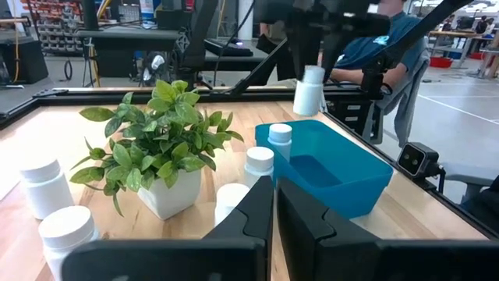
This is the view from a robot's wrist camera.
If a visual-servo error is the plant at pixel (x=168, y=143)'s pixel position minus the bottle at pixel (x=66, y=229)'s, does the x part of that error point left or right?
right
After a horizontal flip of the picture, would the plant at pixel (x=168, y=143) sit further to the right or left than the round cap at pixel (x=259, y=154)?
right
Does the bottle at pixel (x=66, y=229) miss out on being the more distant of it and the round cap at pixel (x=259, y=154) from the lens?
yes
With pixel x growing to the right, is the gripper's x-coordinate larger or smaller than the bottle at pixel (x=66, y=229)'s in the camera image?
larger
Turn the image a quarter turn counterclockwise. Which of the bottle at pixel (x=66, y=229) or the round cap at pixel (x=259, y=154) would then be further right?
the bottle
